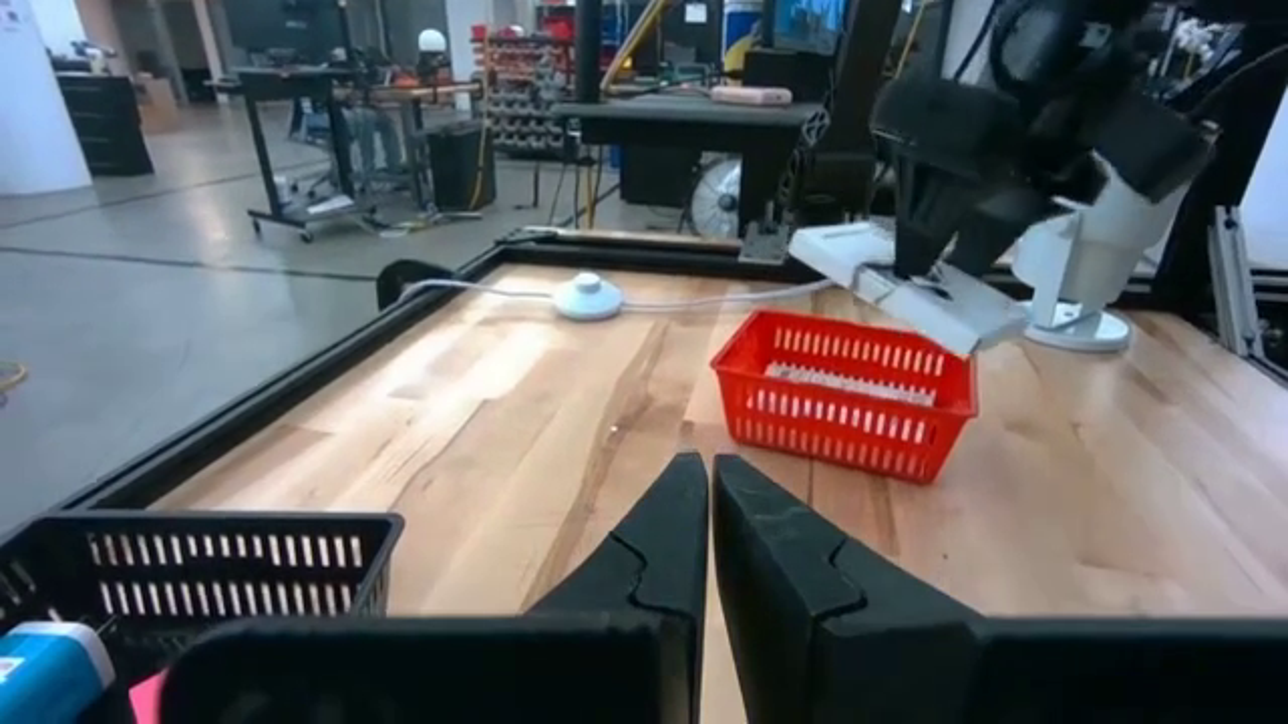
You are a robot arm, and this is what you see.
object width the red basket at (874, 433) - 16 cm
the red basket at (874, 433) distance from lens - 40 cm
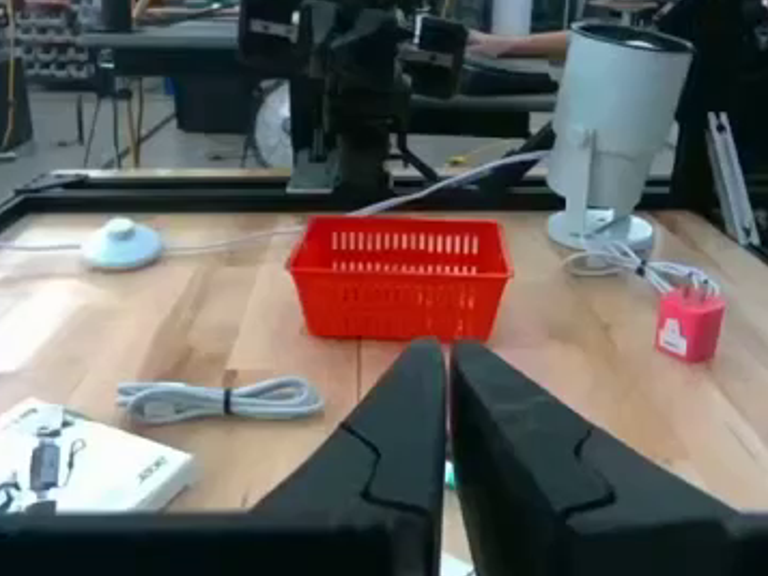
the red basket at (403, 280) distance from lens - 49 cm
